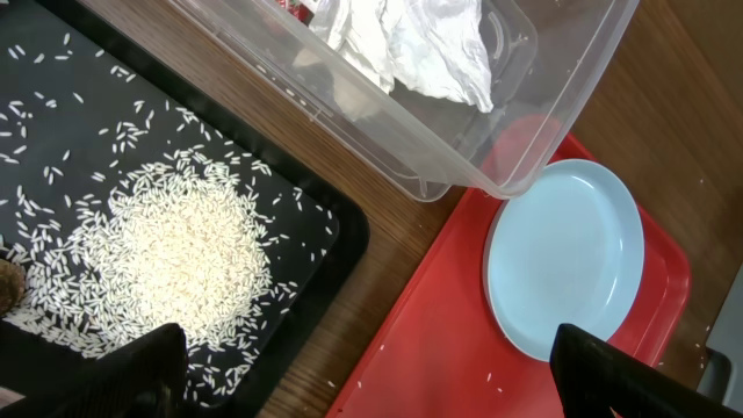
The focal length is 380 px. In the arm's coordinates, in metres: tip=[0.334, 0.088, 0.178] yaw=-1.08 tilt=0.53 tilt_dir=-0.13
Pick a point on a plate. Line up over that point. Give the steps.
Plate: at (563, 259)
Where the gripper would land: (286, 248)
Gap right in the picture ≈ 0.259 m
Gap up in the picture ≈ -0.020 m
Picture right, in the arm's axes = (cos(yaw), sin(yaw)) = (cos(-1.08), sin(-1.08)) = (0.471, -0.882)
Picture up, in the arm's axes = (-sin(yaw), cos(yaw)) = (0.882, 0.471)
Move = gap right * picture right + gap up * picture up = 0.259 * (0.471, -0.882) + (-0.020) * (0.882, 0.471) = (0.104, -0.238) m
Goal = tip + move = (0.334, 0.088) + (0.104, -0.238) = (0.438, -0.150) m
Length of the move = sqrt(0.104^2 + (-0.238)^2) = 0.260 m
Lined up already (within 0.02 m)? 0.260 >= 0.02, so no
